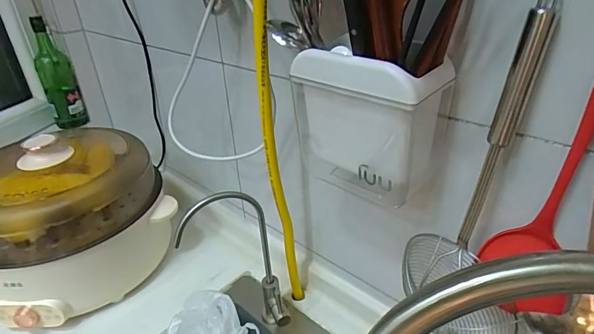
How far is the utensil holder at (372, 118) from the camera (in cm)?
42.6
